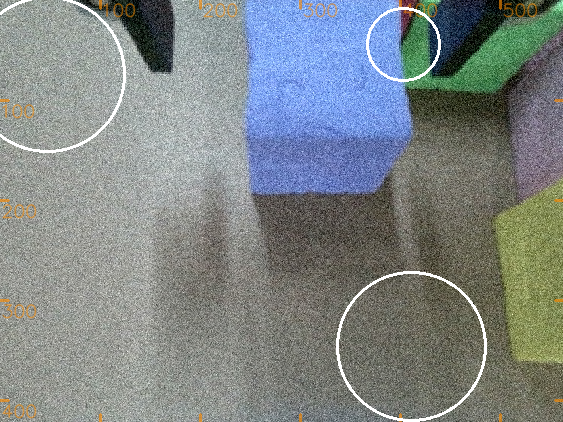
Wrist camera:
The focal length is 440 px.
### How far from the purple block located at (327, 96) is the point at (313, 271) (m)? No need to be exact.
The point at (313, 271) and the purple block located at (327, 96) are 0.08 m apart.

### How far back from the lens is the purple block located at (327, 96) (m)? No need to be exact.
The purple block located at (327, 96) is at a depth of 0.14 m.

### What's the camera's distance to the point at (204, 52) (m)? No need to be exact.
In camera coordinates, the point at (204, 52) has a depth of 0.22 m.

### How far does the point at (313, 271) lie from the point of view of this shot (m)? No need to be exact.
The point at (313, 271) lies at roughly 0.19 m from the camera.

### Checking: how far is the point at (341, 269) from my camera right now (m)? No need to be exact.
The camera sees the point at (341, 269) at a depth of 0.19 m.

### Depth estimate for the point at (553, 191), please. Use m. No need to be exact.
Measured from the camera, the point at (553, 191) is 0.16 m away.

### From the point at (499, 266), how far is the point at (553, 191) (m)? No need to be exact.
Straight-line distance, the point at (499, 266) to the point at (553, 191): 0.05 m.

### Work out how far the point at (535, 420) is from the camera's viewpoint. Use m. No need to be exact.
Relative to the camera, the point at (535, 420) sits at a depth of 0.18 m.

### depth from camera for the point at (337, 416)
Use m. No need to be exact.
Seen from the camera, the point at (337, 416) lies at a depth of 0.17 m.

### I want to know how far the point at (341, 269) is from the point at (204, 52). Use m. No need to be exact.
The distance of the point at (341, 269) from the point at (204, 52) is about 0.13 m.

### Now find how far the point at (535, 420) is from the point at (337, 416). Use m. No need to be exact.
A straight line from the point at (337, 416) to the point at (535, 420) would be 0.08 m long.

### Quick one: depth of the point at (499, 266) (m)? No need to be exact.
In camera coordinates, the point at (499, 266) has a depth of 0.20 m.

